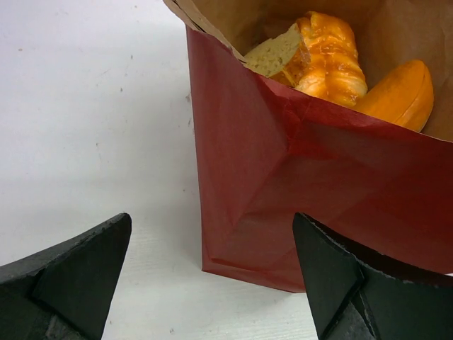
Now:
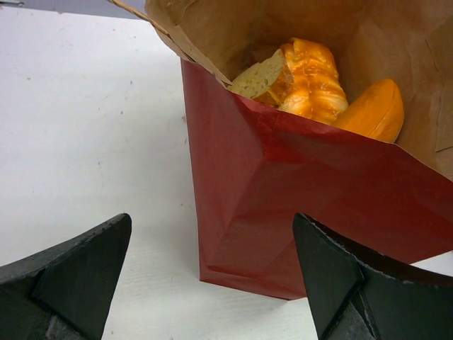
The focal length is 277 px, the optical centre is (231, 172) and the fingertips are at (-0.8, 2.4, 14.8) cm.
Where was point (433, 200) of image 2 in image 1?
out of view
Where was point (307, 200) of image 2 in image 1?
[331, 201]
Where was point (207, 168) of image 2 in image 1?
[214, 158]
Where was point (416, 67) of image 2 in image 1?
[450, 47]
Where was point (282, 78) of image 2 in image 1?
[299, 57]
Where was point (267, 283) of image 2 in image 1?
[274, 277]
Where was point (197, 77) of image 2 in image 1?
[206, 52]
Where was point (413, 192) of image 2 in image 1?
out of view
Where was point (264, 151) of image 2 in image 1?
[288, 144]
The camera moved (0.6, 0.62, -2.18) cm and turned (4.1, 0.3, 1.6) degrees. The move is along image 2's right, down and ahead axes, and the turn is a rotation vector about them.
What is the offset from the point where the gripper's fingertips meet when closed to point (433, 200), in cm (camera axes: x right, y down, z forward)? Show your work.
In image 1: out of view, so can't triangulate
Estimated depth ≈ 13.2 cm
Right of the camera ≈ 9.8 cm
Down from the camera ≈ 1.4 cm
Offset = (right, down, depth) - fingertips = (9.8, 1.4, 13.2) - (-0.8, 2.4, 14.8) = (10.6, -1.0, -1.6) cm
Between the fingers? no
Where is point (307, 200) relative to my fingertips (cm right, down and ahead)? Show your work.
In image 1: (331, 201)
Lens distortion: small
Corrected for the turn = (331, 201) rotated by (-4.1, -0.3, -1.6) degrees = (331, 218)
Disparity in x = 331 - 307 = 24 px
Pixels from centre = 331 - 231 = 100 px
Depth = (focal length × move right - pixels from centre × move ahead) / disparity = (277 × 0.6 - 100 × (-2.18)) / 24 = (166.2 - (-218)) / 24 = 384.2 / 24 = 16.0 cm
Right of the camera = (x - centre x) × depth / focal length = (307 - 231) × 16.0 / 277 = 4.4 cm
Down from the camera = (y - centre y) × depth / focal length = (200 - 172) × 16.0 / 277 = 1.6 cm
Offset = (right, down, depth) - fingertips = (4.4, 1.6, 16.0) - (-0.8, 2.4, 14.8) = (5.2, -0.8, 1.2) cm
Between the fingers? no
